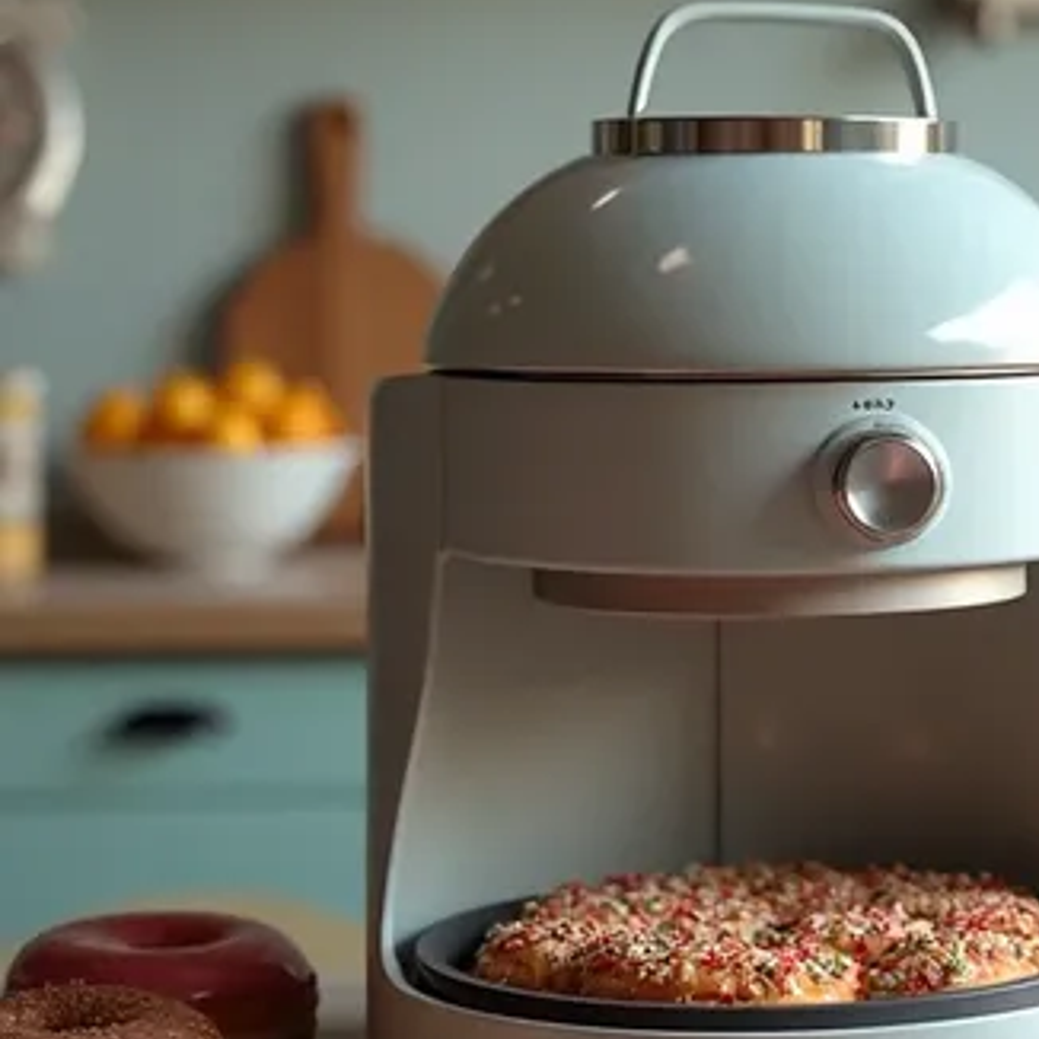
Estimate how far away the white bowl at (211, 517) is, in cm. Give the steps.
Edges: (71, 487), (348, 480)
Actual size ≈ 27.4 cm
Size in the image = √((348 − 71)² + (487 − 480)²) = 277 px
Focal length ≈ 3090 px
Depth = focal length × actual size / size in the image = 3090 × 27.4 / 277 = 305.7 cm
